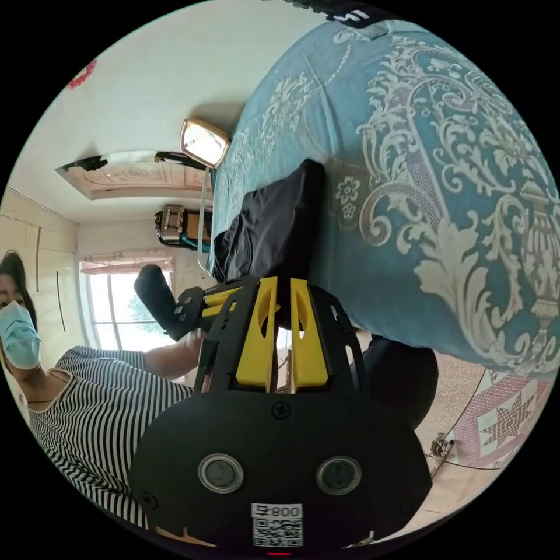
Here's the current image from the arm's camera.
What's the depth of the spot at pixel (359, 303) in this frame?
0.220 metres

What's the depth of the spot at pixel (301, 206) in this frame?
0.255 metres

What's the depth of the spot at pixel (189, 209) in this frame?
2.629 metres

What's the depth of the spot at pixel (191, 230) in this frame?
2.675 metres

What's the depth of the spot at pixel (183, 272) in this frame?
3.446 metres

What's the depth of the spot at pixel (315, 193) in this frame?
0.250 metres

